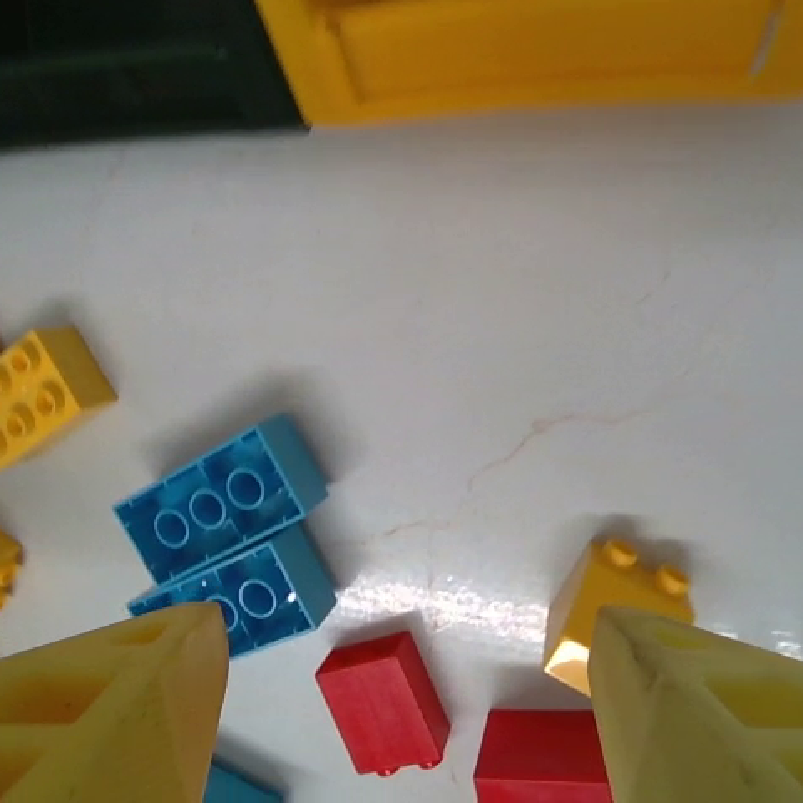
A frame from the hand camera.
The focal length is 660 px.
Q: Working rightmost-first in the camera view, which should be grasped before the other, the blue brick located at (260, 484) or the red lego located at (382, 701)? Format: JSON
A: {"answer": "the red lego"}
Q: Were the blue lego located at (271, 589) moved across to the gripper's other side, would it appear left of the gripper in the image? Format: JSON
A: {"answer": "no"}
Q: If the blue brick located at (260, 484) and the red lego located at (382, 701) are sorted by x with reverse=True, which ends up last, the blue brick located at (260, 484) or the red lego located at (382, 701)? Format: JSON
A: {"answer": "the blue brick"}
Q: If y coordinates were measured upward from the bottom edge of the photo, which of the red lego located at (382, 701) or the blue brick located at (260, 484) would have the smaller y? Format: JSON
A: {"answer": "the red lego"}
